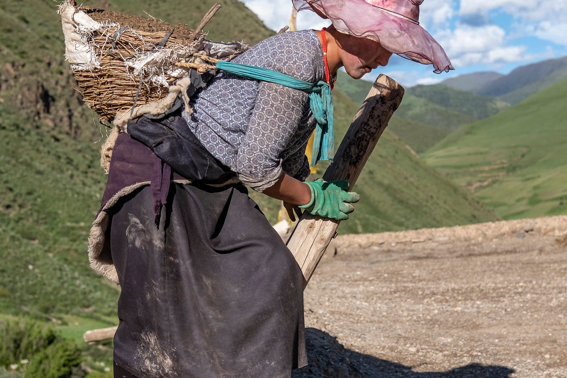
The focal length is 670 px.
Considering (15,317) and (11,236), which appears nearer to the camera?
(15,317)

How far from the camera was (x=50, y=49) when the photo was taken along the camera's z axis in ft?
94.3

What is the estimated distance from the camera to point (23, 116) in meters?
24.7

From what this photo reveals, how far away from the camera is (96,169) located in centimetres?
2572

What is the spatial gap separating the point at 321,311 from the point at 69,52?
18.4 feet

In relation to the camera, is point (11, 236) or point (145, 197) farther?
point (11, 236)

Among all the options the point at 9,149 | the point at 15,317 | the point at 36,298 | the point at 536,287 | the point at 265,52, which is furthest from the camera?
the point at 9,149

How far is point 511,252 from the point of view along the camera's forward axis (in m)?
11.9

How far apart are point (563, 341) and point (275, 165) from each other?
16.2ft

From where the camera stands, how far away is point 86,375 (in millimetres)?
10906

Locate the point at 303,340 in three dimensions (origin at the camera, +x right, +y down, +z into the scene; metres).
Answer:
(0.08, 0.63, 2.79)

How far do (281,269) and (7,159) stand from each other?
70.0 feet

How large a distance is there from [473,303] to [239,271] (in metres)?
6.52

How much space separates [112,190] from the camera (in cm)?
273

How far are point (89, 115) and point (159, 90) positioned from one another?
2737 cm

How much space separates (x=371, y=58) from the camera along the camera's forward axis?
8.87 feet

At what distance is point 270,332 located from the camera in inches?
104

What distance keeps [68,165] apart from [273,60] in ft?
75.6

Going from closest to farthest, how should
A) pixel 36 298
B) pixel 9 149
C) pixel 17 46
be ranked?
pixel 36 298 < pixel 9 149 < pixel 17 46

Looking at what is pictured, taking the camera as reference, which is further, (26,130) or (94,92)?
(26,130)

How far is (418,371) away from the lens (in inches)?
224

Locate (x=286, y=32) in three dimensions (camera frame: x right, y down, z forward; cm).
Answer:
(1, -65, 280)

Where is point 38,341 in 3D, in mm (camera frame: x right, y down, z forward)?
(-3830, 2390, 10407)
